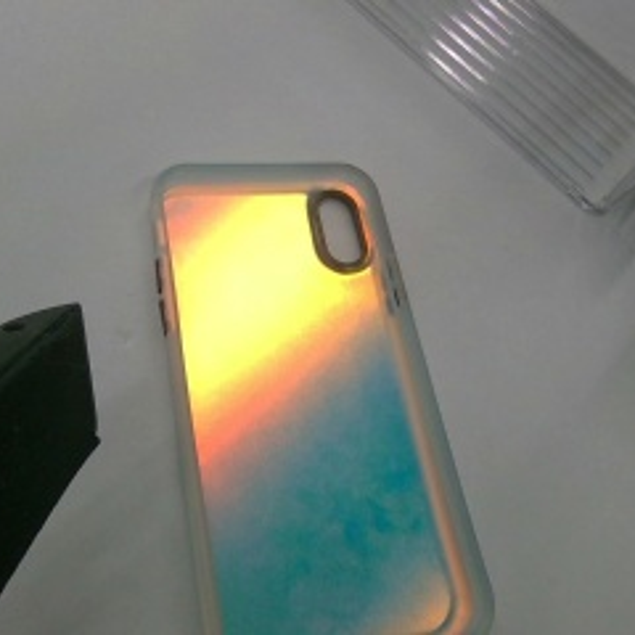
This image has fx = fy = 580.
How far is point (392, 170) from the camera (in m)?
0.213
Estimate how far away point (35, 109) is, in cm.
18.3
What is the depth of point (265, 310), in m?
0.175
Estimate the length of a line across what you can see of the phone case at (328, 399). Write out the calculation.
Actual size ≈ 7.7 cm
Edges: (178, 420), (430, 385)
Apparent size = √((430 − 178)² + (420 − 385)²) = 254 px
